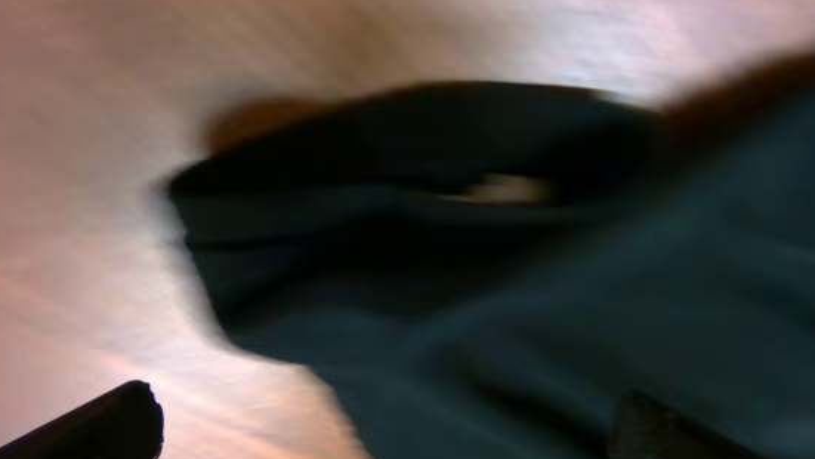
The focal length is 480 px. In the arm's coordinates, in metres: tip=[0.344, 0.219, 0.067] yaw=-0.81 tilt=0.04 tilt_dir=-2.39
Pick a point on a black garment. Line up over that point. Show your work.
Black garment: pixel (478, 317)
Spot straight below the gripper: (383, 234)
Gap right in the image ≈ 0.034 m
Gap up in the image ≈ -0.031 m
Image right, in the arm's axes = (cos(yaw), sin(yaw)) = (cos(-0.81), sin(-0.81)) = (0.689, -0.724)
Image up, in the arm's axes = (-sin(yaw), cos(yaw)) = (0.724, 0.689)
Move = gap right × image right + gap up × image up = 0.034 × (0.689, -0.724) + (-0.031) × (0.724, 0.689) = (0.001, -0.046) m
Target = tip + move = (0.344, 0.219) + (0.001, -0.046) = (0.345, 0.173) m
Distance to move = √(0.001² + (-0.046)²) = 0.046 m
Lined up before moving (within 0.02 m)? 0.046 ≥ 0.02, so no
